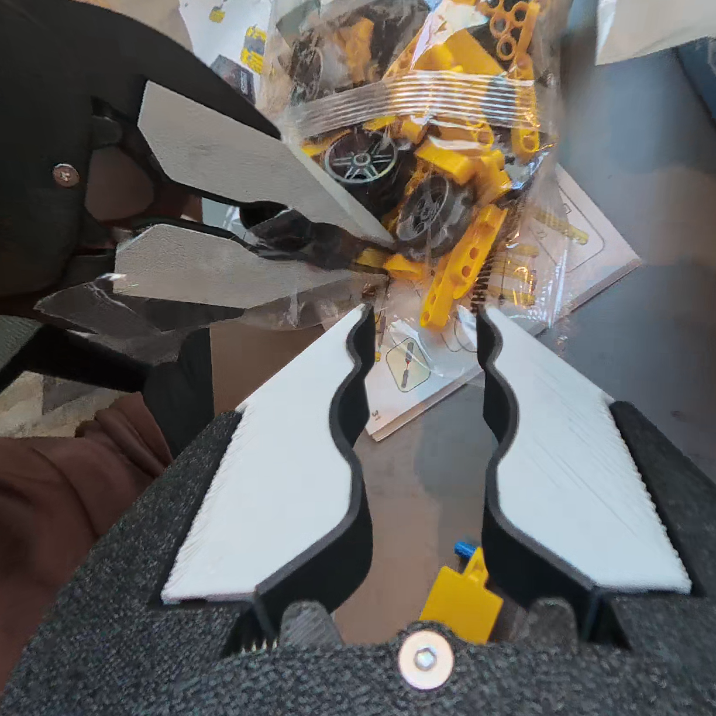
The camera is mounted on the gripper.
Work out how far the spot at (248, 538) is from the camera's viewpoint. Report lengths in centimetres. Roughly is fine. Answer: 7
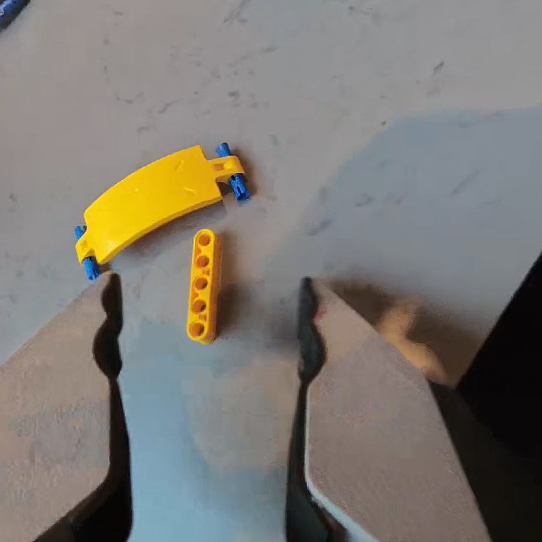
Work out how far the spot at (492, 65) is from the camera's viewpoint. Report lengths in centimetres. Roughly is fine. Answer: 17
